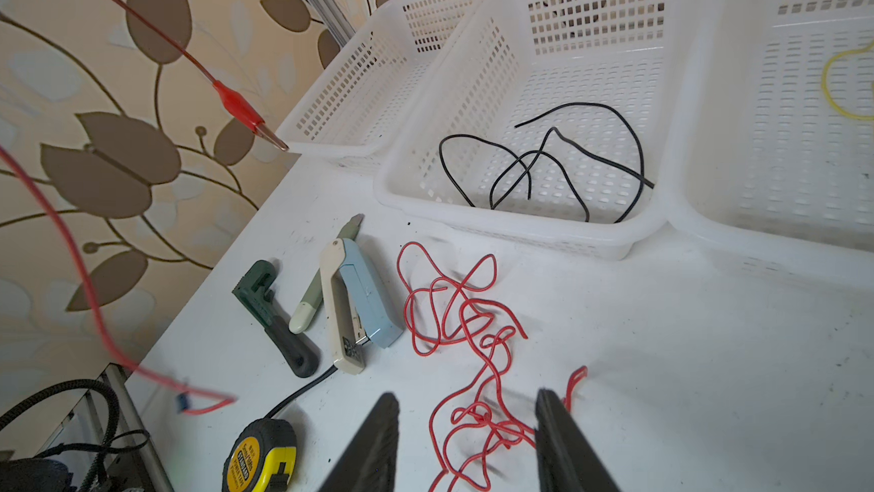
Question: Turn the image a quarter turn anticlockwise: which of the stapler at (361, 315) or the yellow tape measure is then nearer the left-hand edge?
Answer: the stapler

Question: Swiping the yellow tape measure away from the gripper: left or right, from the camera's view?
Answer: left

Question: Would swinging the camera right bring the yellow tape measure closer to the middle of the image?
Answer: no

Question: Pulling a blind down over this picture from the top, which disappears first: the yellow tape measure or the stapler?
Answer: the stapler

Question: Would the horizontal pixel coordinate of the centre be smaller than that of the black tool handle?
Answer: no

